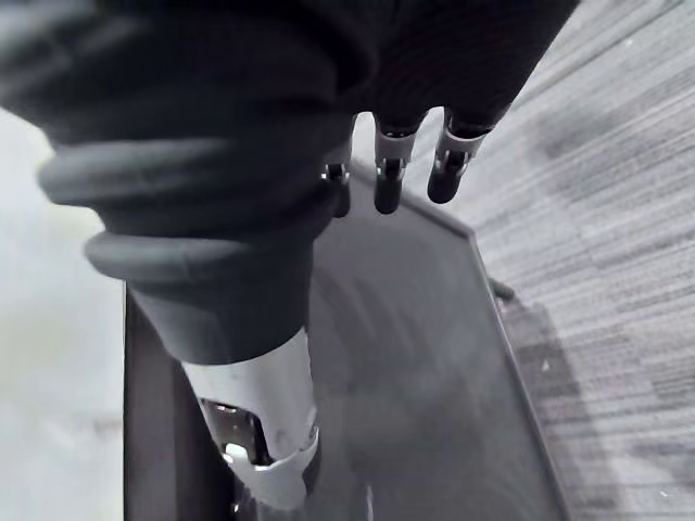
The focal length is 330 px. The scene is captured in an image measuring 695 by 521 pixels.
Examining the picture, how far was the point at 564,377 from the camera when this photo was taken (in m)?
0.547

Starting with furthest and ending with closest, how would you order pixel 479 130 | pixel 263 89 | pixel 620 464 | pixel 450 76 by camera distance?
pixel 620 464
pixel 479 130
pixel 450 76
pixel 263 89

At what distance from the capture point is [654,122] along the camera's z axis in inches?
20.01

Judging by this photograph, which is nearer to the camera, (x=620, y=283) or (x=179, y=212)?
(x=179, y=212)

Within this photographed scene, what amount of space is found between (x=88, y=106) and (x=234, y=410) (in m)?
0.059

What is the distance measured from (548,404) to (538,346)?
96mm

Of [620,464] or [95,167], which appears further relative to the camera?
[620,464]

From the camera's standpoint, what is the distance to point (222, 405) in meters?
0.069

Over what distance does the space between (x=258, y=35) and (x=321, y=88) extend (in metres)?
0.012

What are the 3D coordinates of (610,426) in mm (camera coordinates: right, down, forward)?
(413, 234, 496)

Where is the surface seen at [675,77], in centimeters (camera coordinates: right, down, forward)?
(52.3, -30.3, 49.4)

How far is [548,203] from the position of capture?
59.9 cm

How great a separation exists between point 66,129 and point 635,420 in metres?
0.683

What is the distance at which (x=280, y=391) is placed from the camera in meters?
0.070

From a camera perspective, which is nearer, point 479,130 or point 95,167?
point 95,167

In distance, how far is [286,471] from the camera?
0.283 ft

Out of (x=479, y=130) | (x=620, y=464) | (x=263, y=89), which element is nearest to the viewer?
(x=263, y=89)

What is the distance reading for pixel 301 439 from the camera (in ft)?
0.272

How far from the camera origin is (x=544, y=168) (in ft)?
2.012

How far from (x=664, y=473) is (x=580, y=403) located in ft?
0.417

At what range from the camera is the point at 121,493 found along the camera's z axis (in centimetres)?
11.6

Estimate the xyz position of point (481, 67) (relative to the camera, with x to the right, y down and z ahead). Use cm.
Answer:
(2.9, -4.1, 6.6)

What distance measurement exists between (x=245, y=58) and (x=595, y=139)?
0.720 meters
